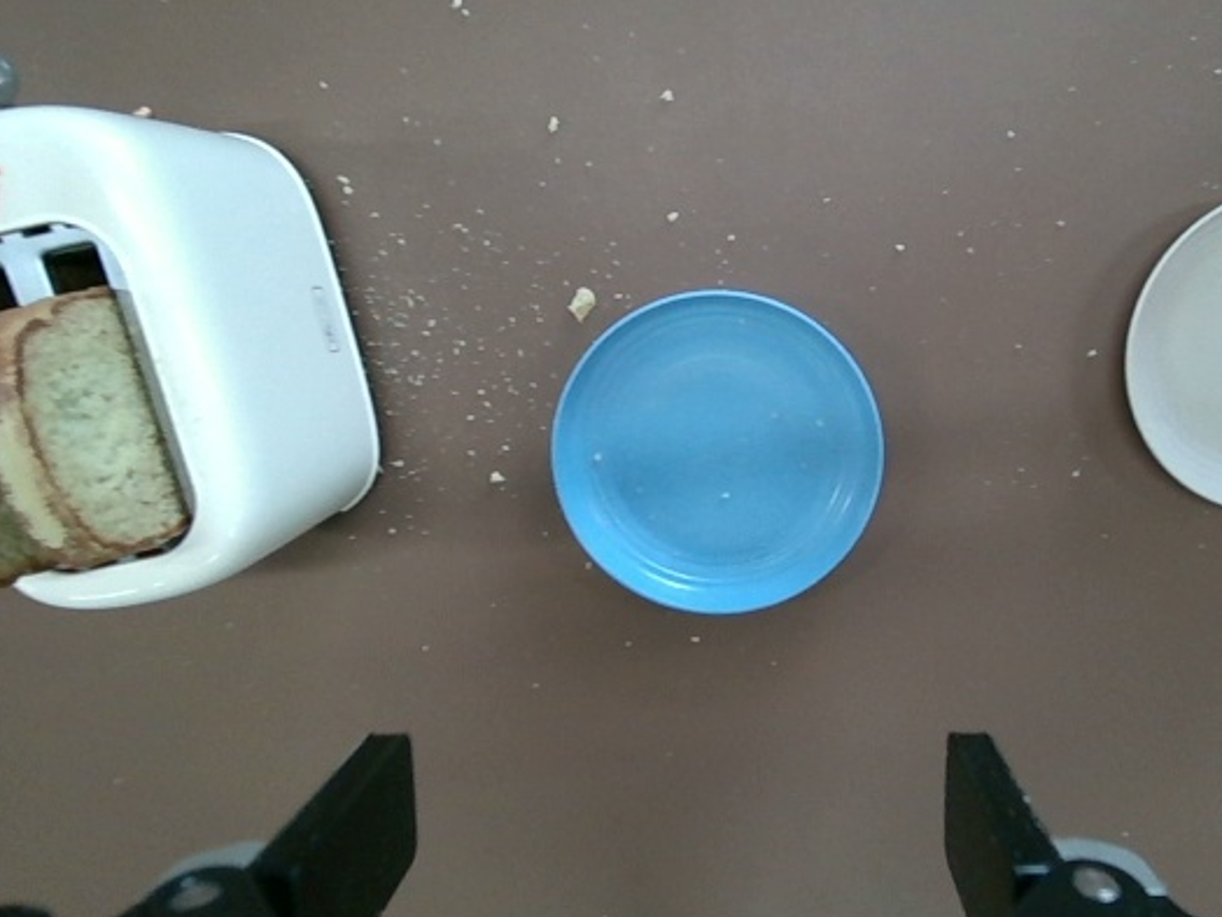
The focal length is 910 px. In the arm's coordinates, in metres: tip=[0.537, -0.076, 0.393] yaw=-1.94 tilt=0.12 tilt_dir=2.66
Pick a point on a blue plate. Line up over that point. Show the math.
Blue plate: at (719, 430)
Going straight down, the gripper lands at: (732, 382)
Offset right in the picture ≈ -0.009 m
Offset up in the picture ≈ -0.030 m
Picture right, in the arm's axes = (cos(yaw), sin(yaw)) = (cos(-1.94), sin(-1.94)) = (-0.361, -0.933)
Picture up, in the arm's axes = (-sin(yaw), cos(yaw)) = (0.933, -0.361)
Move = offset right × picture right + offset up × picture up = -0.009 × (-0.361, -0.933) + (-0.030) × (0.933, -0.361) = (-0.025, 0.019) m
New position = tip + move = (0.537, -0.076) + (-0.025, 0.019) = (0.512, -0.057) m
Distance to move = √((-0.025)² + 0.019²) = 0.031 m
Lined up before the move (within 0.02 m)? 0.031 ≥ 0.02, so no
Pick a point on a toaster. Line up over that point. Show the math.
Toaster: at (197, 220)
Going straight down, the gripper lands at: (732, 382)
Offset right in the picture ≈ -0.239 m
Offset up in the picture ≈ 0.102 m
Picture right, in the arm's axes = (cos(yaw), sin(yaw)) = (cos(-1.94), sin(-1.94)) = (-0.361, -0.933)
Picture up, in the arm's axes = (-sin(yaw), cos(yaw)) = (0.933, -0.361)
Move = offset right × picture right + offset up × picture up = -0.239 × (-0.361, -0.933) + 0.102 × (0.933, -0.361) = (0.181, 0.186) m
New position = tip + move = (0.537, -0.076) + (0.181, 0.186) = (0.718, 0.110) m
Distance to move = √(0.181² + 0.186²) = 0.260 m
Lined up before the move (within 0.02 m)? 0.260 ≥ 0.02, so no
